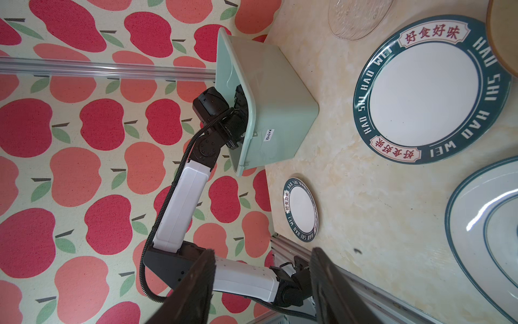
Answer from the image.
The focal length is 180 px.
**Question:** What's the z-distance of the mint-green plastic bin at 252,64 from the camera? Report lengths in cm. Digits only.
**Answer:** 45.8

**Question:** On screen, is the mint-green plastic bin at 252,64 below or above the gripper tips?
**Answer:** above

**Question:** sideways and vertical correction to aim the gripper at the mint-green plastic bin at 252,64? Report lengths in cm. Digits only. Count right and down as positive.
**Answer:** (-1.8, -7.2)

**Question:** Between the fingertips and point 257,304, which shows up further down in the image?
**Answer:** point 257,304

